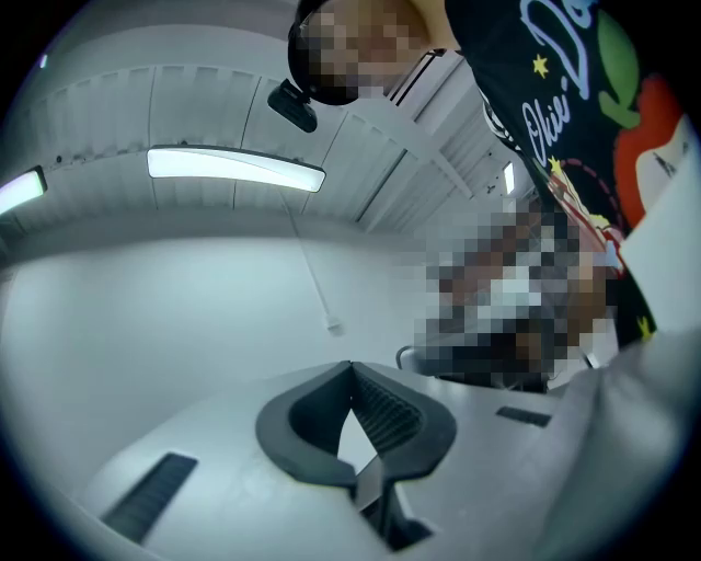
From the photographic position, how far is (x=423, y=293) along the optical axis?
212.2 centimetres

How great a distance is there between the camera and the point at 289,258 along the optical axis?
135.0 centimetres

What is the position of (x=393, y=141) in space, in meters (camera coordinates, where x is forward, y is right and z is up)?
(1.387, 0.439, 1.420)

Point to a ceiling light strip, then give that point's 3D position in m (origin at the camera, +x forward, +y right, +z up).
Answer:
(236, 168), at (0.796, -0.722, 0.699)

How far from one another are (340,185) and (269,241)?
97.2 cm

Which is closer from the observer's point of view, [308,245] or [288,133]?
[288,133]

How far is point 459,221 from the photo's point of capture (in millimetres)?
3491

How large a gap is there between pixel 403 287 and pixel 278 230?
1.513 metres

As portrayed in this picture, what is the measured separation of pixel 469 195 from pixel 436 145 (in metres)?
1.770

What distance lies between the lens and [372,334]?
1.334m

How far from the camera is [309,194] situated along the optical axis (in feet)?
5.277

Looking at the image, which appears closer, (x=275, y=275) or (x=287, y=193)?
(x=275, y=275)

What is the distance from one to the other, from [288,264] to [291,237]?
34.4cm

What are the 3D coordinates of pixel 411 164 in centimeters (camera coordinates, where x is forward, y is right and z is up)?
(159.0, 67.9, 129.6)

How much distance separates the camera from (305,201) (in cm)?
165.7

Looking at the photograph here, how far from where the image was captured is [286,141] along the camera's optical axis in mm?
1057

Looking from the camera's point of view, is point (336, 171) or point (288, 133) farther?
point (336, 171)

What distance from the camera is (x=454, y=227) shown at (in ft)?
11.739
